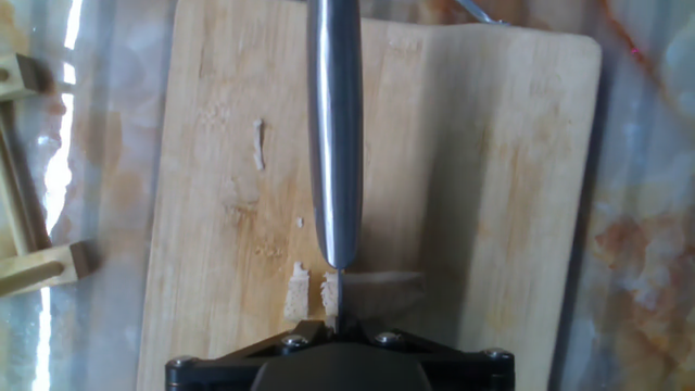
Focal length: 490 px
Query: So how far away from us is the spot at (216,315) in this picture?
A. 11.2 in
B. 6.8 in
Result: A
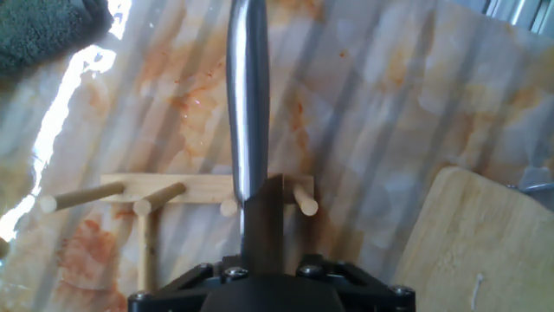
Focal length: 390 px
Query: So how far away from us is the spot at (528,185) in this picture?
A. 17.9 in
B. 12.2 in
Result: B
